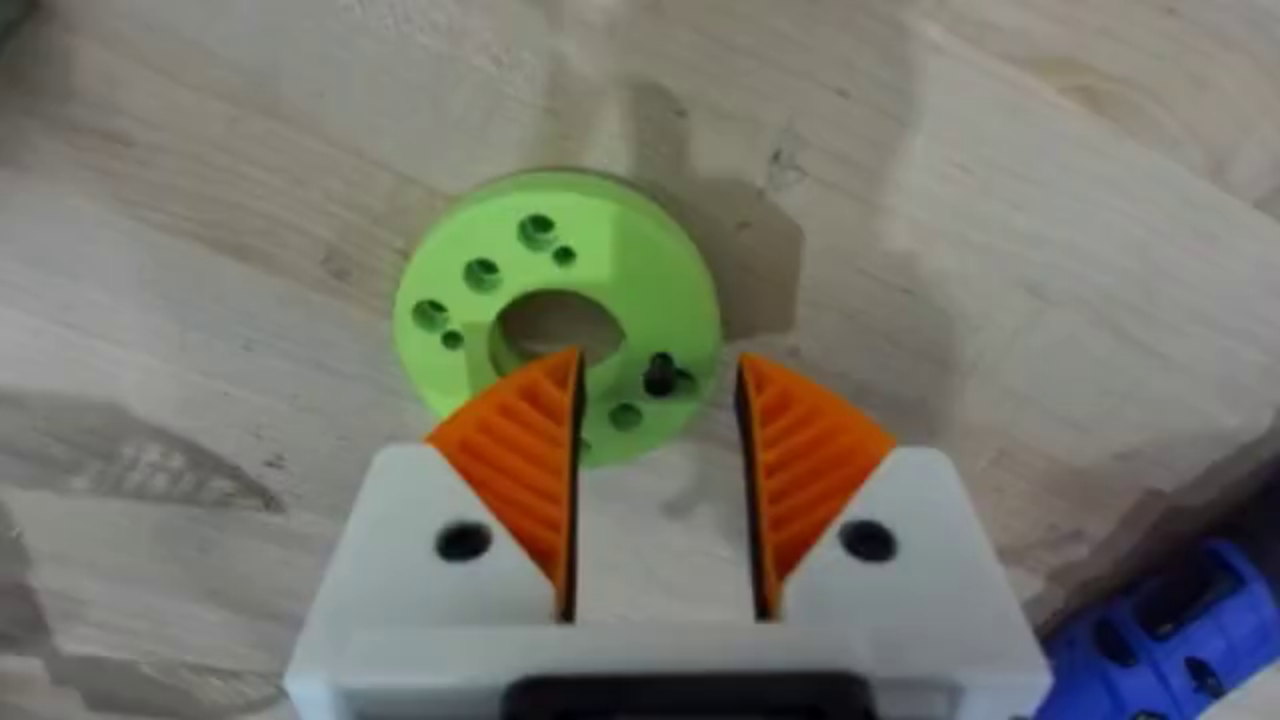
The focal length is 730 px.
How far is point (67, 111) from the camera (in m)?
0.184
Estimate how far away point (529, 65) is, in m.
0.178
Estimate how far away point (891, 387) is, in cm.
22.9
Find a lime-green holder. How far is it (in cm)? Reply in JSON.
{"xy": [643, 281], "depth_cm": 18.7}
